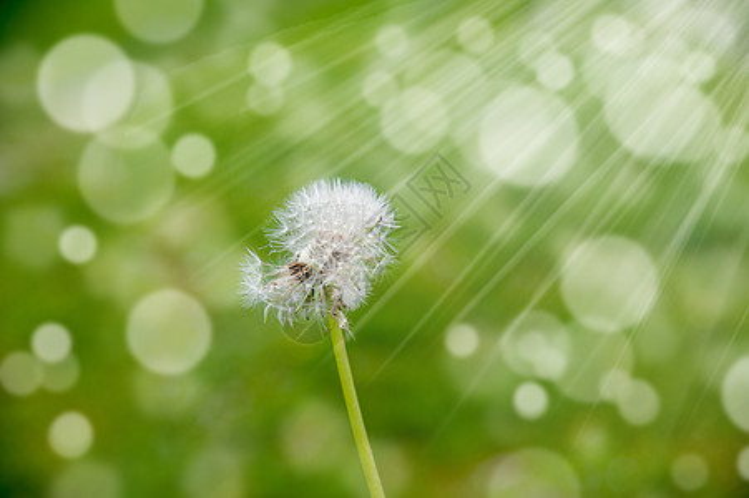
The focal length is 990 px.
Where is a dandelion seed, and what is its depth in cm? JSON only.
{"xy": [323, 253], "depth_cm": 25.2}
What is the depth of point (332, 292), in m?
0.24
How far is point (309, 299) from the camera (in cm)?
24.9
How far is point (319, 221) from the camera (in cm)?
25.9
